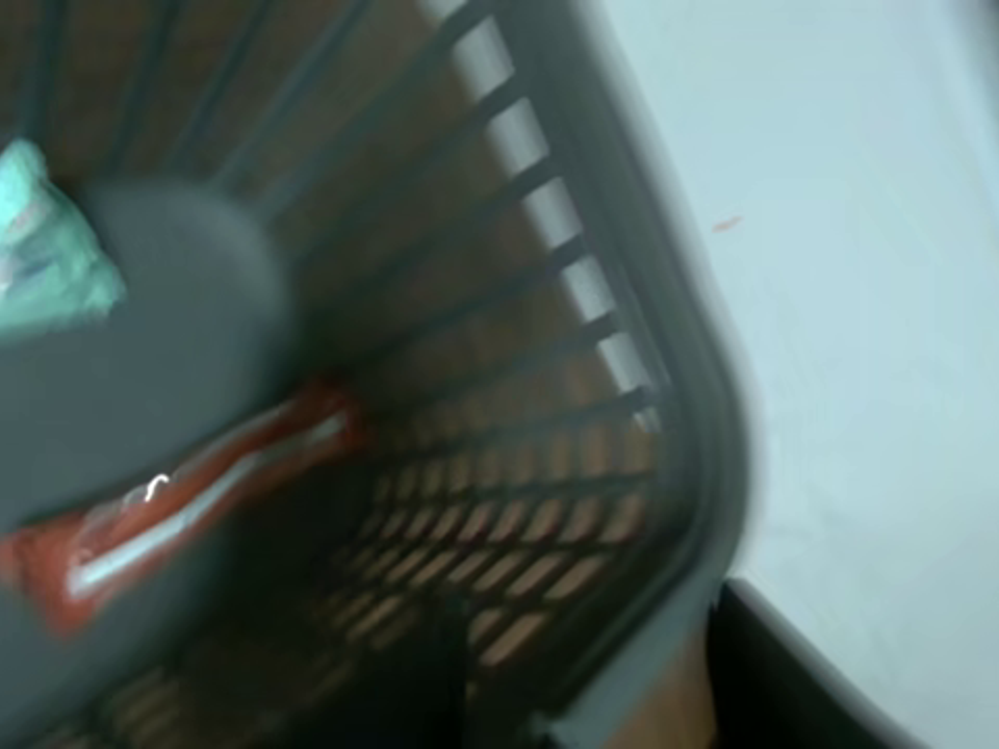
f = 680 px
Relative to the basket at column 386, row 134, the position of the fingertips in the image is lower.
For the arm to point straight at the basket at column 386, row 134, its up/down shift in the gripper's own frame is 0.034 meters up.
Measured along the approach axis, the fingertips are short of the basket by 0.267 meters.
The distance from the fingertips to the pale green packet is 0.325 meters.
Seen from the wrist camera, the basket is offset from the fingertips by 0.094 meters to the left.
